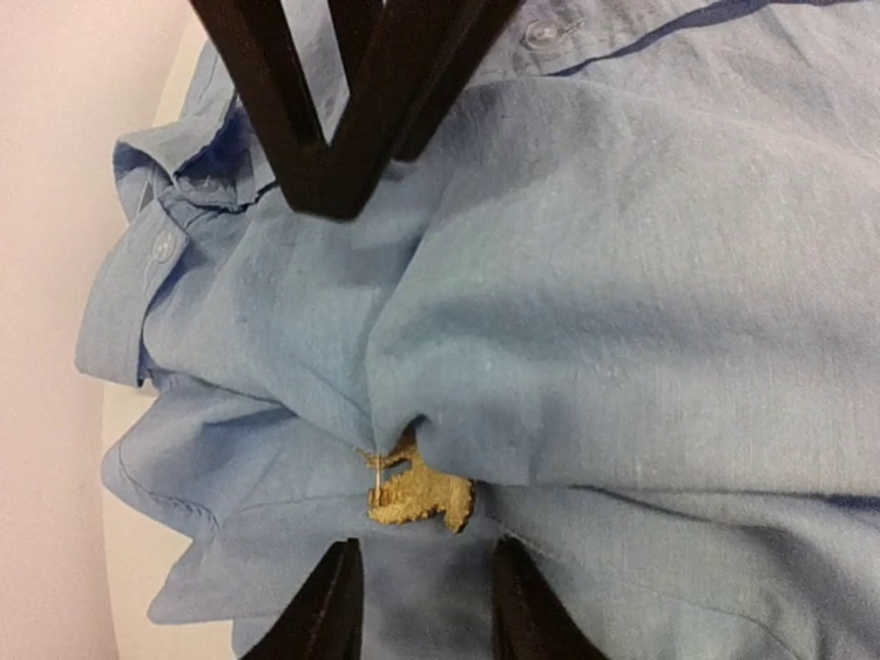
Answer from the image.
Q1. how much distance between gripper fingers and the shirt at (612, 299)
Reply in plain English.
A1. The shirt is 6.7 cm away.

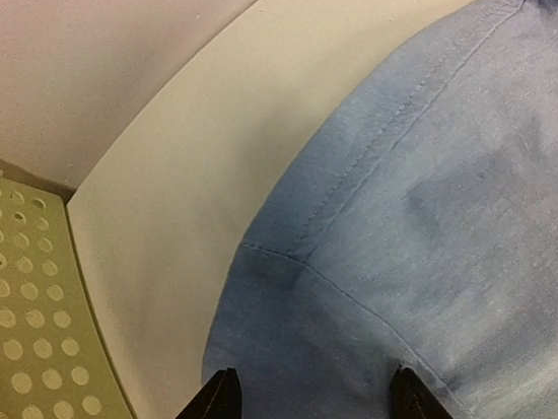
Q2. how much distance between gripper fingers and the blue cloth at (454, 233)
Reply in plain English.
A2. The blue cloth is 6.2 cm away.

